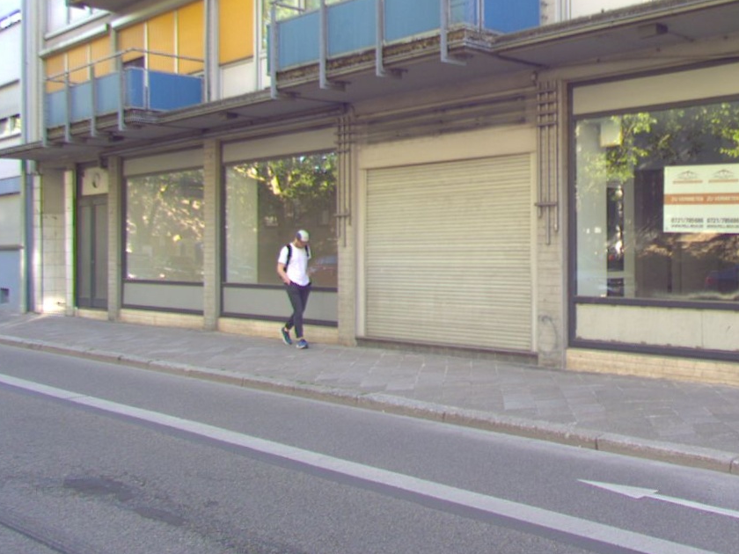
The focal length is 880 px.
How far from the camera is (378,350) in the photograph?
13.0 m

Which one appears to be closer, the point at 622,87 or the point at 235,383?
the point at 622,87

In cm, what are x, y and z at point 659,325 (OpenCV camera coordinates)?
(315, 53, 924)

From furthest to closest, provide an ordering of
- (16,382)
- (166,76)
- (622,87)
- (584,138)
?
(166,76), (16,382), (584,138), (622,87)

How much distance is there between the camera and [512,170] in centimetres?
1090

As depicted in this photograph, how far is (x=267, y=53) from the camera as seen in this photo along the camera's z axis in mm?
15173

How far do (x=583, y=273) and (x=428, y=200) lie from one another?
2728 millimetres

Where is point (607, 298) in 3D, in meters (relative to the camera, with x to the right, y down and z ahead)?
(2.94, 0.27, 10.56)

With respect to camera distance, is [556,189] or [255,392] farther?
[255,392]

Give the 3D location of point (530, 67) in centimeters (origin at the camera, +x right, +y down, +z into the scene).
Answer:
(193, -244, 1028)

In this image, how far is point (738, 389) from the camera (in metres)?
8.35

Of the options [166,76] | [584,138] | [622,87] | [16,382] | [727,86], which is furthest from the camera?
[166,76]

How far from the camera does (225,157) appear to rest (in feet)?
53.3

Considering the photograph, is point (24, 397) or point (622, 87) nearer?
point (622, 87)

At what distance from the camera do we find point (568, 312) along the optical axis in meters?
10.2

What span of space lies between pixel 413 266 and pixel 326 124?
286 centimetres

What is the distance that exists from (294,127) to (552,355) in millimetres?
6275

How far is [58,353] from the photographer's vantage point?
51.2 ft

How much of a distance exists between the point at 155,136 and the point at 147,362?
17.9 ft

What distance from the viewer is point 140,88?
621 inches

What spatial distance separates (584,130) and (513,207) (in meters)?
1.30

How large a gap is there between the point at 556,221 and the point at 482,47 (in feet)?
7.07

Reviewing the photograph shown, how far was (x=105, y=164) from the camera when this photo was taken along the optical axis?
20.0 metres
